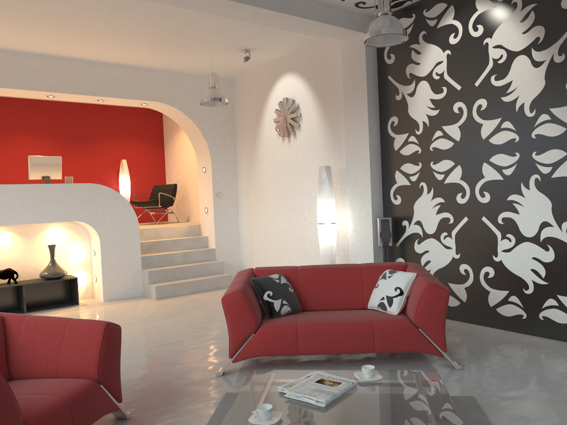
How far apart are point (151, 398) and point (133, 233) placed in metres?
4.30

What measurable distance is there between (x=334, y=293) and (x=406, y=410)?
2.00 meters

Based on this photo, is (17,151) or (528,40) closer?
(528,40)

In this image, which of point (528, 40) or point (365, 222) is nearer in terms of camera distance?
point (528, 40)

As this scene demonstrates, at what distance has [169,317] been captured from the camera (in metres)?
5.98

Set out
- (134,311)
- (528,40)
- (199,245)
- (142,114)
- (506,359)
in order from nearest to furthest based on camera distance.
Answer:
(506,359)
(528,40)
(134,311)
(199,245)
(142,114)

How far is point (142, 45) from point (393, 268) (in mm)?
4447

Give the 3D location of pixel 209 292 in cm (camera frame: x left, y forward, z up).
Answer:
(114, 755, -123)

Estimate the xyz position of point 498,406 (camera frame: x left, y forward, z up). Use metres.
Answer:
(-1.37, 3.14, -1.24)

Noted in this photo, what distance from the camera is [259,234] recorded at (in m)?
8.14

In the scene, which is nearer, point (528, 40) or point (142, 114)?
point (528, 40)

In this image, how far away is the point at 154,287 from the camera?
23.5 feet

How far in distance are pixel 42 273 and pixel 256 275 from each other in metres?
3.87

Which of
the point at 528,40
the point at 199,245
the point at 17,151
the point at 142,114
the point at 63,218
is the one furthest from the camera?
the point at 142,114

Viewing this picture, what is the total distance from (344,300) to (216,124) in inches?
191

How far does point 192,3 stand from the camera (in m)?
4.72

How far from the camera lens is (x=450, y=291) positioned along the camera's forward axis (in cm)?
528

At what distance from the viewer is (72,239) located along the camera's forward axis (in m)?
7.36

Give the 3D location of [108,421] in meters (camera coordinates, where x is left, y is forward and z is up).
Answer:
(1.13, 3.16, -1.35)

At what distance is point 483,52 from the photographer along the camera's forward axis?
15.9ft

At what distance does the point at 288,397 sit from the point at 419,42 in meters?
4.24

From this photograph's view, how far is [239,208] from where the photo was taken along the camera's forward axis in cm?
859

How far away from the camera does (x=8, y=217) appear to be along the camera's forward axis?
646 cm
